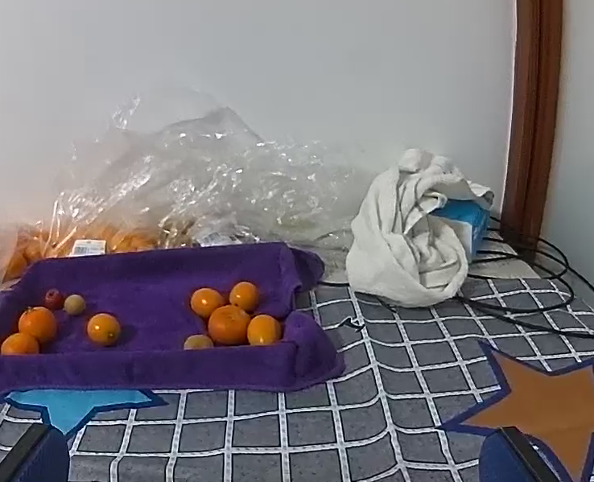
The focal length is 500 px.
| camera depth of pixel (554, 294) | 53.6 cm |
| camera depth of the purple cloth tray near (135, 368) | 41.4 cm |
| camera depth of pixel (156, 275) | 59.4 cm |
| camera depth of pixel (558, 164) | 65.7 cm |
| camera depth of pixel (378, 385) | 39.9 cm |
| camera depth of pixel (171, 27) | 61.6 cm |
